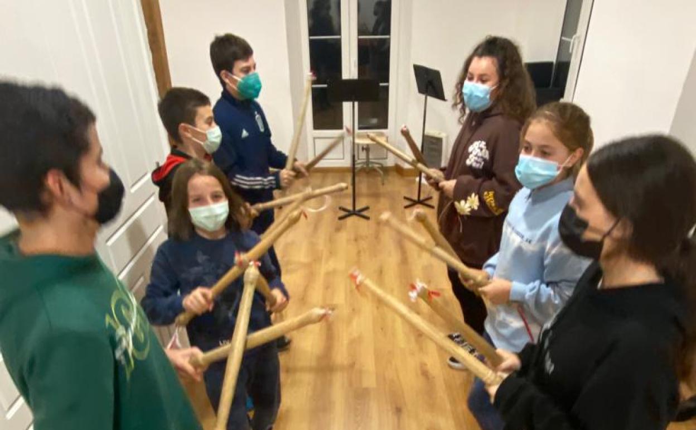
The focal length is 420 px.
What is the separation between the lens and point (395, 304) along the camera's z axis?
1339 millimetres

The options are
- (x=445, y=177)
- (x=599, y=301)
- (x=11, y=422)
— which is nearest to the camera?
(x=599, y=301)

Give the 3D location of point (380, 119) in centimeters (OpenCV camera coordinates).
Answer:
(39, -115, 501)

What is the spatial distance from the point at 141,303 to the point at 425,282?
201cm

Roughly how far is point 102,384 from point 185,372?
56 cm

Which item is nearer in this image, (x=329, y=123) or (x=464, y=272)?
(x=464, y=272)

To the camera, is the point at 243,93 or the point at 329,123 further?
the point at 329,123

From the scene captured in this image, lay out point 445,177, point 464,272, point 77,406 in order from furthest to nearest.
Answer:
point 445,177, point 464,272, point 77,406

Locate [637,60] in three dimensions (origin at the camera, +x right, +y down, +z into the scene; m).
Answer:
(1.38, -0.74, 1.98)

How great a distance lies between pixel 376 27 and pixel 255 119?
291 cm

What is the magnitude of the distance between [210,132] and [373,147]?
3.26m

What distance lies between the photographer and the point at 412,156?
4469 mm

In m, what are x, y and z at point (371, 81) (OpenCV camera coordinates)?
(0.21, -1.19, 3.73)

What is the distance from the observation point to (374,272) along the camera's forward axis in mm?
3154

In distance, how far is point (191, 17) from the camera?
3.93m

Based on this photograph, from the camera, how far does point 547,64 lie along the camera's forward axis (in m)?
4.42

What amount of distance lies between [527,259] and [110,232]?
1.44 m

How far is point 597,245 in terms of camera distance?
0.89 metres

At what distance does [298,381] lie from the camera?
2.22m

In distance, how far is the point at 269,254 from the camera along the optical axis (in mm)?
2193

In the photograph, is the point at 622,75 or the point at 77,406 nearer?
the point at 77,406

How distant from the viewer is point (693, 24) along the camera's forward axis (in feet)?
5.55

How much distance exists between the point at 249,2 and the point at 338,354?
3346mm
